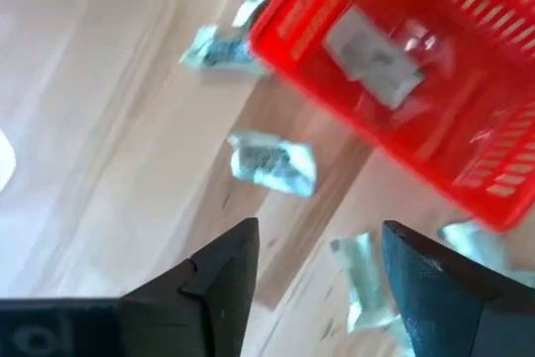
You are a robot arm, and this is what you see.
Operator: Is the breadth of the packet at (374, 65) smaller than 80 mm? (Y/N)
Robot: Y
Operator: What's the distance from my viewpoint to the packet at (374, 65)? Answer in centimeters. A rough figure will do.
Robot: The depth is 20 cm.
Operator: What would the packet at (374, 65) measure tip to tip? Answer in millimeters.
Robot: around 65 mm
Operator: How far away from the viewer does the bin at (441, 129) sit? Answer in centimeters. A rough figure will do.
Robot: 20 cm from the camera.
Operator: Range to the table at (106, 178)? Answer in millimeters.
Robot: Around 226 mm.
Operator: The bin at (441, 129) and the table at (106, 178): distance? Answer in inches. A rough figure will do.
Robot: Around 9 in.
